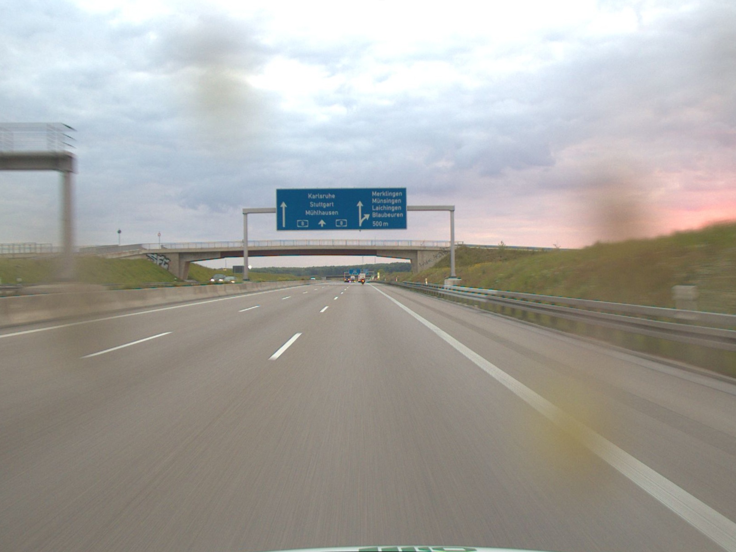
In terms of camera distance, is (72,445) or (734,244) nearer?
(72,445)

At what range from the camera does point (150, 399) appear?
929cm

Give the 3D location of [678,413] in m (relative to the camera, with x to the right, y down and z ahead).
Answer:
(3.56, 1.50, 8.47)

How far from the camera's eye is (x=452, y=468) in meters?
5.98

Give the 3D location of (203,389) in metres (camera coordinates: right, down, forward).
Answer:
(-2.22, 1.46, 10.06)

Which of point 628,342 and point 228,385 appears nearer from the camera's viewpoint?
point 228,385

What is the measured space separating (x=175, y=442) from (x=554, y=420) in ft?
12.9

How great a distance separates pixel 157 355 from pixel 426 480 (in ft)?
32.6

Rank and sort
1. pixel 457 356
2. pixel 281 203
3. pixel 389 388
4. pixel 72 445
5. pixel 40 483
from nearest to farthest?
pixel 40 483 → pixel 72 445 → pixel 389 388 → pixel 457 356 → pixel 281 203

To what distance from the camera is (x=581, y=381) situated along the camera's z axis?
10940mm

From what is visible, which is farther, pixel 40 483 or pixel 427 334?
pixel 427 334

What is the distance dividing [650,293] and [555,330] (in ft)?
18.1

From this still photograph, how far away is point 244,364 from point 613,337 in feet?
30.4

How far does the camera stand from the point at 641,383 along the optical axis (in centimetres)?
1084

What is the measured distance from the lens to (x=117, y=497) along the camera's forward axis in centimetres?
524

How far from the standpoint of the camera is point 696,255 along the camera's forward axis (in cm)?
2437

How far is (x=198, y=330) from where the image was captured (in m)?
20.8

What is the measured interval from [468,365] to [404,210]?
61.0 meters

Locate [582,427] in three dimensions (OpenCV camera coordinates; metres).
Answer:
(2.23, 1.50, 7.69)

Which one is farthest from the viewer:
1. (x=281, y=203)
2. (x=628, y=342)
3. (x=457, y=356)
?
(x=281, y=203)

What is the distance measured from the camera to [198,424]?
779 cm

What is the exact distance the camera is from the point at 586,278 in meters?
33.3

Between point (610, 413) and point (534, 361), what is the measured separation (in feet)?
17.4
